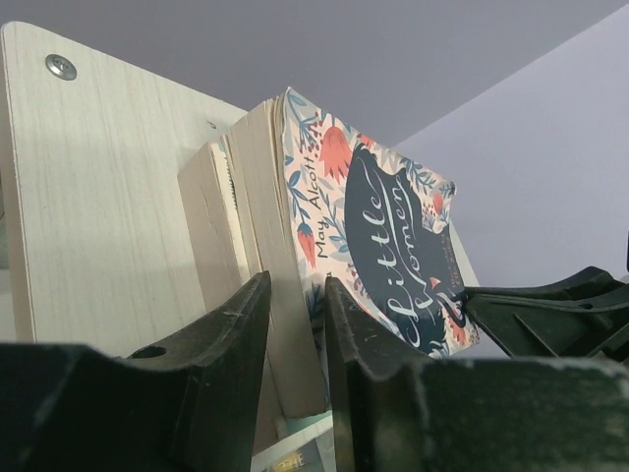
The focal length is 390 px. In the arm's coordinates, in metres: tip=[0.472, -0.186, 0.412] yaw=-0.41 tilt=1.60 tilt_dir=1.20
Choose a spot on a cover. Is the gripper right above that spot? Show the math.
Cover: at (370, 210)
Where the gripper would land: (297, 284)
Offset right in the image: about 0.040 m
Offset up in the image: about 0.063 m
Image right, in the arm's axes = (cos(yaw), sin(yaw)) = (cos(-0.41), sin(-0.41)) = (0.917, -0.399)
Image up, in the arm's axes = (-sin(yaw), cos(yaw)) = (0.399, 0.917)
Move = offset right * image right + offset up * image up = 0.040 * (0.917, -0.399) + 0.063 * (0.399, 0.917) = (0.062, 0.042) m
Goal = tip + move = (0.472, -0.186) + (0.062, 0.042) = (0.534, -0.144) m
Distance to move = sqrt(0.062^2 + 0.042^2) = 0.075 m
Lined up (within 0.02 m)? 0.075 >= 0.02, so no
